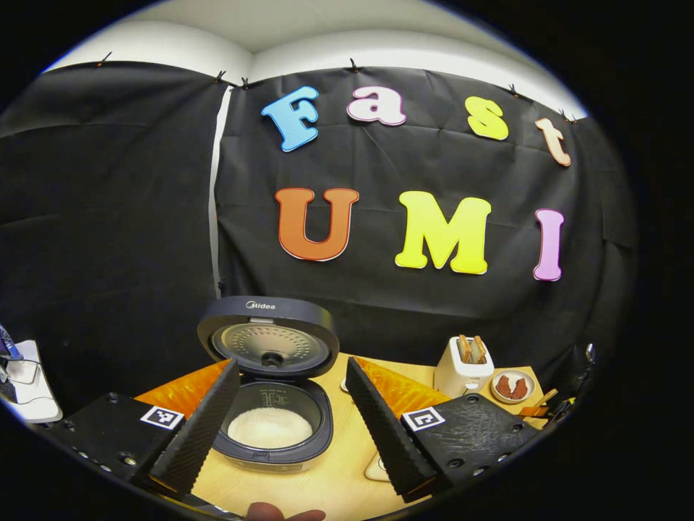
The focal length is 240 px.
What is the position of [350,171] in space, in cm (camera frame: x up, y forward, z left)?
(36.0, 77.7, -2.5)

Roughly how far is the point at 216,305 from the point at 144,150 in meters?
0.777

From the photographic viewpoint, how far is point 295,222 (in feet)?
2.737

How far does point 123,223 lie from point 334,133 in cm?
85.6

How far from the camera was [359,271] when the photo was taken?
2.676 feet

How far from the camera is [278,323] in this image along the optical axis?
0.273 meters

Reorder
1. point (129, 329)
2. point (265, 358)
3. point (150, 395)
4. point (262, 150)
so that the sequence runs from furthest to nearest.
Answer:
point (262, 150) → point (129, 329) → point (265, 358) → point (150, 395)

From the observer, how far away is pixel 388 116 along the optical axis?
0.697 metres

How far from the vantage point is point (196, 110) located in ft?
2.023

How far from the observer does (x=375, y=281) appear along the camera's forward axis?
2.640ft

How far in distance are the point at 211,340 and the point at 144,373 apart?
2.506 feet

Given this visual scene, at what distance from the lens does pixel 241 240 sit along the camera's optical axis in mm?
858

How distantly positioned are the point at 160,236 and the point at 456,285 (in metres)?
1.076

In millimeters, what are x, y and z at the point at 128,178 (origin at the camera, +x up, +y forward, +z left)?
(334, 469, 721)

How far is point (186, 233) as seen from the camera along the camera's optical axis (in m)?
0.742

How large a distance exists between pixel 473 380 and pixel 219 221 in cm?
108.1

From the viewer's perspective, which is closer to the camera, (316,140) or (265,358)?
(265,358)

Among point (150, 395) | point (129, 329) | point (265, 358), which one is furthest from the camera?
point (129, 329)

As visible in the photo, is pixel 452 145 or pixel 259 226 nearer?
pixel 452 145

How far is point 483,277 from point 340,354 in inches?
22.57

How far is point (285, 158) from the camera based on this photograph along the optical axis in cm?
80.3

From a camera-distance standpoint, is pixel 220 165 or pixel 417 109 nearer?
pixel 417 109

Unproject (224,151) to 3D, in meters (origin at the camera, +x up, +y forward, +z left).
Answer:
(0.550, 0.799, 0.508)
